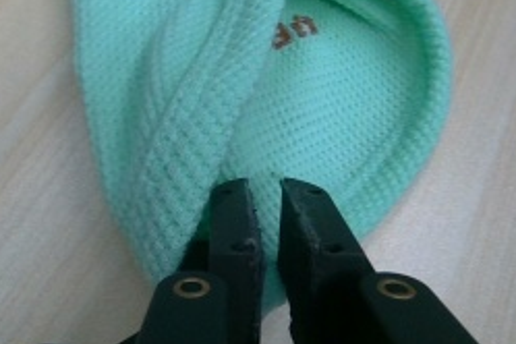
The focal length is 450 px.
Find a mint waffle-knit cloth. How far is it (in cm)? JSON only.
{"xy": [264, 54], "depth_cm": 9.8}
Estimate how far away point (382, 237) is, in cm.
11.2
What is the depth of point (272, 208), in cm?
9.8
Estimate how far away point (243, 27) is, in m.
0.098
